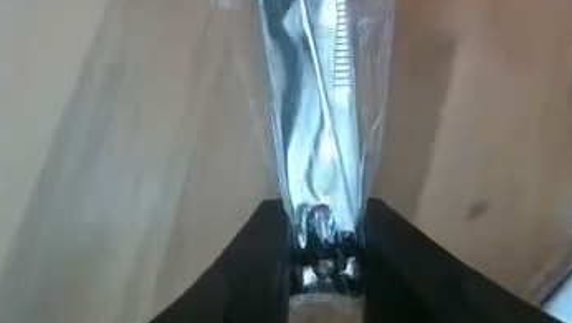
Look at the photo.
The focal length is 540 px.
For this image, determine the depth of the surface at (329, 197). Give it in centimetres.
10.6 cm
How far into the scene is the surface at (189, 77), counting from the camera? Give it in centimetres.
13.1 cm
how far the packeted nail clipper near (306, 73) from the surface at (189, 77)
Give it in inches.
1.4 in
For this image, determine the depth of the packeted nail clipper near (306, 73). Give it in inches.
4.3 in
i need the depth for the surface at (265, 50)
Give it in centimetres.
11.2 cm
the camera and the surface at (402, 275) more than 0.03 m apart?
yes
